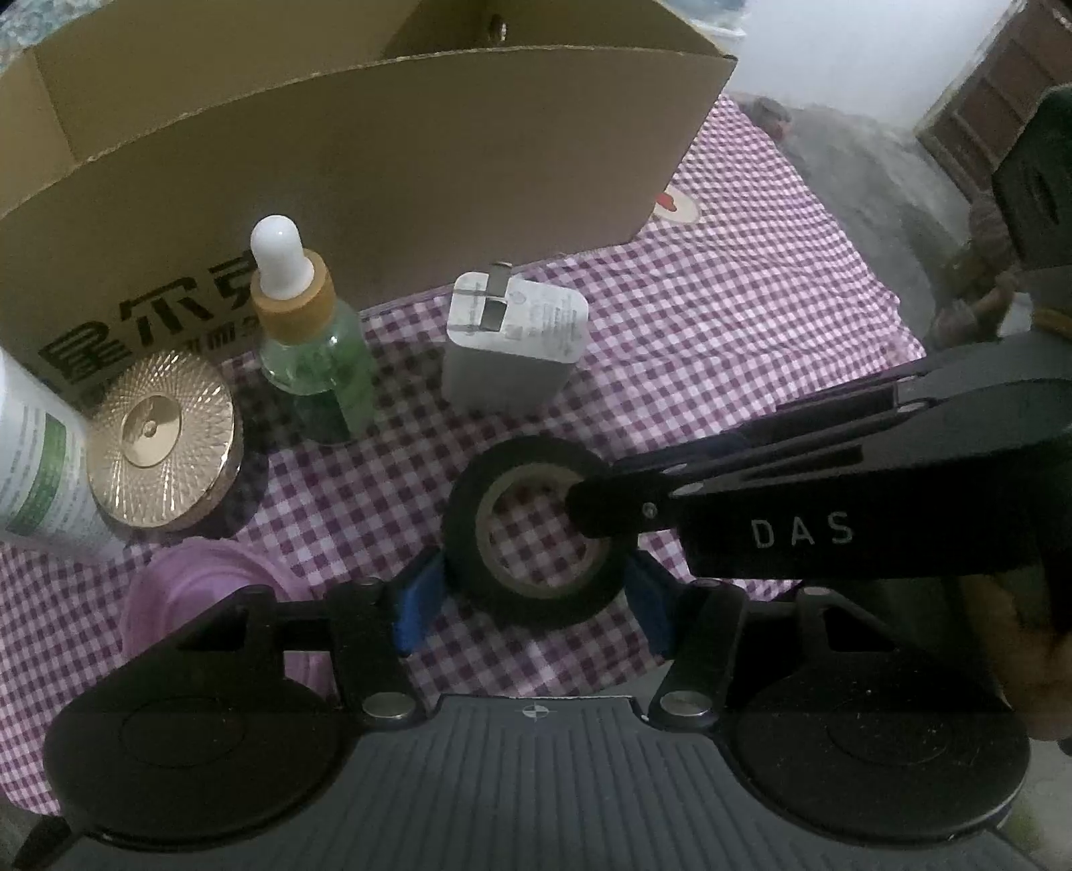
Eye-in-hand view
If the gripper ignored the item closer to the image's bottom edge, which of the black tape roll or the white charger would it pick?
The white charger
To bring the white charger into the middle of the view after focusing on the purple lid, should I tell the operator to pan right or left?
Right
Wiping the photo from its left edge toward its right edge, which gets reached sooner, the white charger or the green dropper bottle at (315, 362)?
The green dropper bottle
If the photo is rotated 90 degrees clockwise, which ends up farther left: the purple lid or the white charger?
The purple lid
Which half of the photo could you skip when looking for the purple lid, right or left?
Right
Suppose the image is rotated 180 degrees. Which of the green dropper bottle at (315, 362) or the black tape roll would end up nearer the bottom edge?
The green dropper bottle
